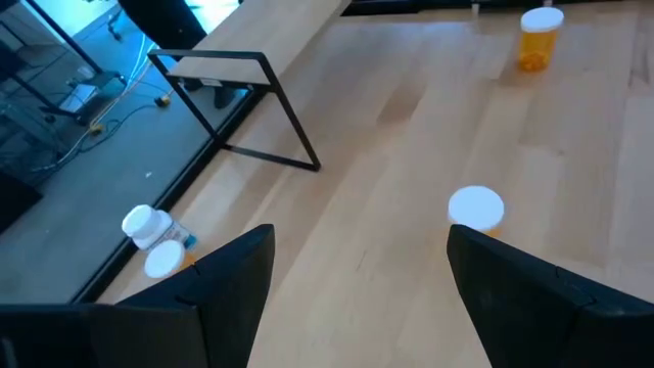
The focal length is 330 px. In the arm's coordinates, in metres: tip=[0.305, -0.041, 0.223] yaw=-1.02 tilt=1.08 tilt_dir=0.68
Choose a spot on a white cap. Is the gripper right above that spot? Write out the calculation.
White cap: at (475, 208)
Going straight down, the gripper lands: below the picture
Offset right in the picture ≈ 0.081 m
Offset up in the picture ≈ 0.118 m
Picture right, in the arm's axes = (cos(yaw), sin(yaw)) = (cos(-1.02), sin(-1.02)) = (0.523, -0.852)
Picture up, in the arm's axes = (-sin(yaw), cos(yaw)) = (0.852, 0.523)
Move = offset right × picture right + offset up × picture up = 0.081 × (0.523, -0.852) + 0.118 × (0.852, 0.523) = (0.143, -0.007) m
New position = tip + move = (0.305, -0.041) + (0.143, -0.007) = (0.448, -0.048) m
Distance to move = √(0.143² + (-0.007)²) = 0.143 m
Lined up (within 0.02 m)? 0.143 ≥ 0.02, so no
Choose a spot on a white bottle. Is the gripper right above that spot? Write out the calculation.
White bottle: at (150, 226)
Going straight down, the gripper lands: below the picture
Offset right in the picture ≈ -0.273 m
Offset up in the picture ≈ 0.164 m
Picture right, in the arm's axes = (cos(yaw), sin(yaw)) = (cos(-1.02), sin(-1.02)) = (0.523, -0.852)
Picture up, in the arm's axes = (-sin(yaw), cos(yaw)) = (0.852, 0.523)
Move = offset right × picture right + offset up × picture up = -0.273 × (0.523, -0.852) + 0.164 × (0.852, 0.523) = (-0.003, 0.318) m
New position = tip + move = (0.305, -0.041) + (-0.003, 0.318) = (0.302, 0.277) m
Distance to move = √((-0.003)² + 0.318²) = 0.318 m
Lined up (within 0.02 m)? 0.318 ≥ 0.02, so no
